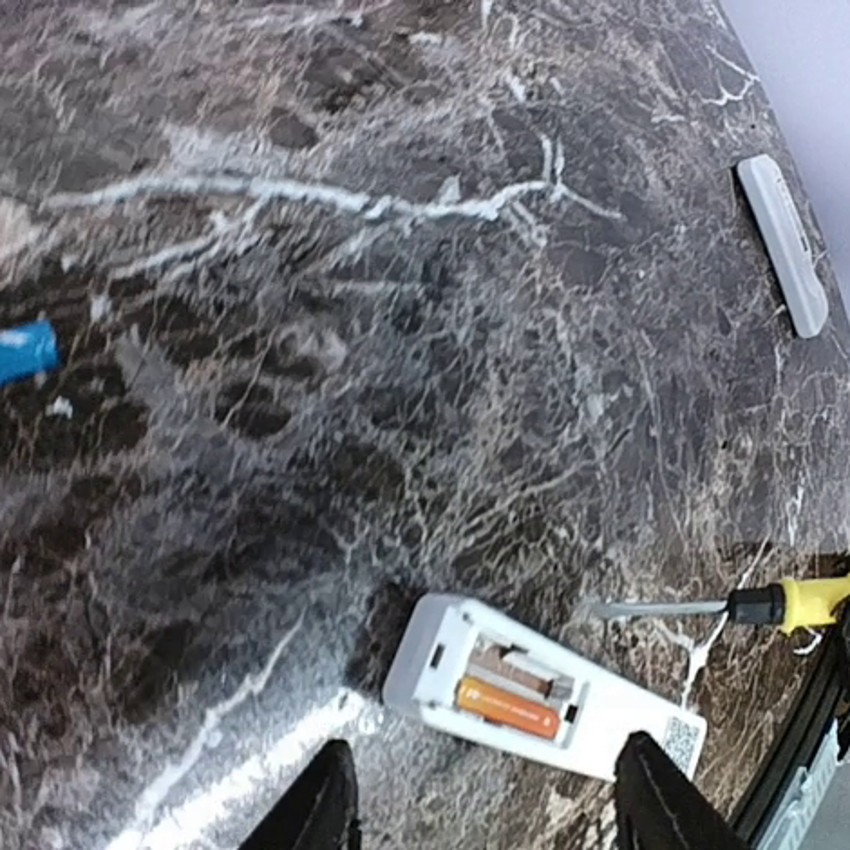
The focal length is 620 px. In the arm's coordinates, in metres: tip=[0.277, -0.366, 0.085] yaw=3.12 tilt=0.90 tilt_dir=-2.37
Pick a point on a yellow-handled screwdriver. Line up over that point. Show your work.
Yellow-handled screwdriver: at (789, 604)
Where the gripper would land: (302, 689)
Error right in the image ≈ 0.132 m
Error up in the image ≈ 0.013 m
Image right, in the arm's axes = (cos(yaw), sin(yaw)) = (cos(3.12), sin(3.12)) = (-1.000, 0.022)
Image up, in the arm's axes = (-sin(yaw), cos(yaw)) = (-0.022, -1.000)
Move = error right · image right + error up · image up = 0.132 · (-1.000, 0.022) + 0.013 · (-0.022, -1.000) = (-0.132, -0.010) m
Target = tip + move = (0.277, -0.366) + (-0.132, -0.010) = (0.145, -0.376) m
Length of the move = √((-0.132)² + (-0.010)²) = 0.132 m
Already lined up (within 0.02 m)? 0.132 ≥ 0.02, so no
